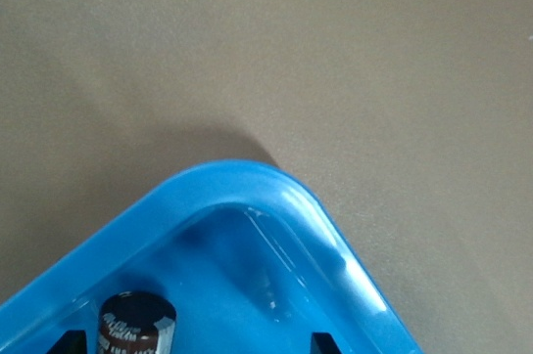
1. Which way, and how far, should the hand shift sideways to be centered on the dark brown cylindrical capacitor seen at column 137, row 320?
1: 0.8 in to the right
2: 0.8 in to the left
2
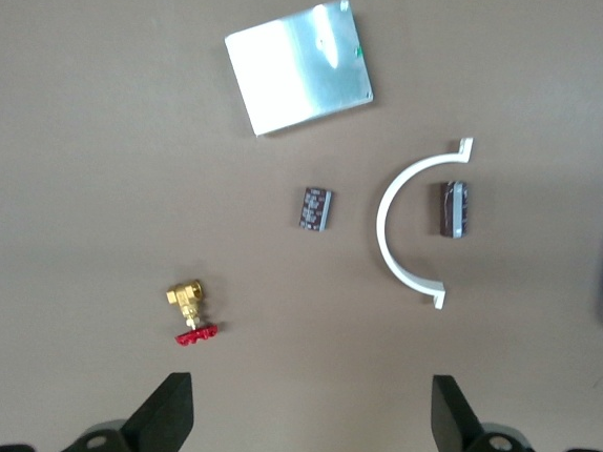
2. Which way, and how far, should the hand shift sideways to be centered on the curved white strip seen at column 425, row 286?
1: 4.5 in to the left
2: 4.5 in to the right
2
